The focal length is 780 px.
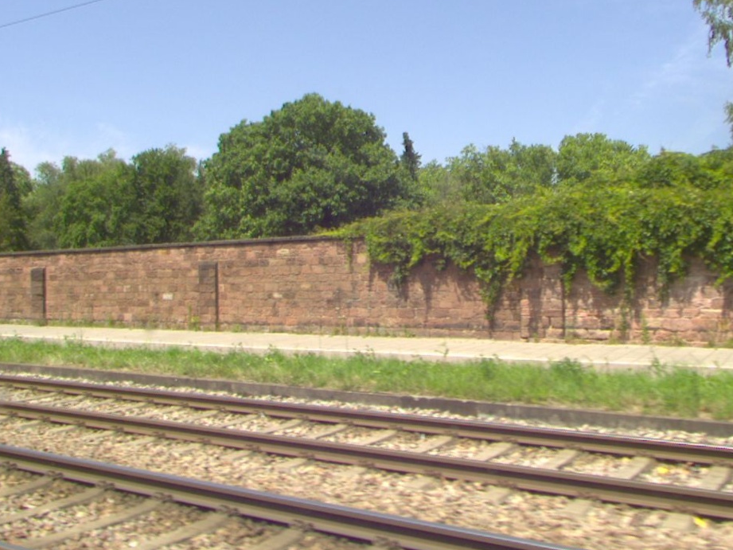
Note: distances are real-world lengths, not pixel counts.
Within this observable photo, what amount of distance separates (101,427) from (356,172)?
191 feet

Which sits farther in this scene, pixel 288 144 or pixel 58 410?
pixel 288 144

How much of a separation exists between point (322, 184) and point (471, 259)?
51.9m

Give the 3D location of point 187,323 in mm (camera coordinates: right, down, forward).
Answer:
(-4467, 1169, 19733)

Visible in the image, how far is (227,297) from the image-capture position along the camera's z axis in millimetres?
18924

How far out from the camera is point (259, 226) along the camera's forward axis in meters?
66.1

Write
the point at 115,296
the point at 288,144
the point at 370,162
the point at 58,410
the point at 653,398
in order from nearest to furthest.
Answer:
the point at 653,398
the point at 58,410
the point at 115,296
the point at 288,144
the point at 370,162

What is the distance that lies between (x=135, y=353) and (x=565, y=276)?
7591 mm

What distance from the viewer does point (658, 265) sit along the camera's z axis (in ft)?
43.6

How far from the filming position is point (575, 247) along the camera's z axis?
13.7m

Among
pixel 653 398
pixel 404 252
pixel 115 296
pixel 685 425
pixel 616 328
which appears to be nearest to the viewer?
pixel 685 425

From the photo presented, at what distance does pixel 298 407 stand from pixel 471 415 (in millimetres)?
1953

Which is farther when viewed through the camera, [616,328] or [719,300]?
[616,328]

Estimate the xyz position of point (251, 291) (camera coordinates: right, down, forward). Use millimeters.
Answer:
(-2682, 377, 18485)

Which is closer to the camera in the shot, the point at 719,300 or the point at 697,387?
the point at 697,387

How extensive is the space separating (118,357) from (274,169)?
58.7 m

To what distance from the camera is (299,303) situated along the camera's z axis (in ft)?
58.0

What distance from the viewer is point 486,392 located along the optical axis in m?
8.69

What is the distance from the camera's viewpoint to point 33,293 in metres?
23.4

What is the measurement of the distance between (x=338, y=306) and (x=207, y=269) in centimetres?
398

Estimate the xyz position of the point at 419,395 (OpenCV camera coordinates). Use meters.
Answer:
(0.62, 1.34, 9.05)

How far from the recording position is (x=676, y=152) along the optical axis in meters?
14.8

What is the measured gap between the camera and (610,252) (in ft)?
44.3
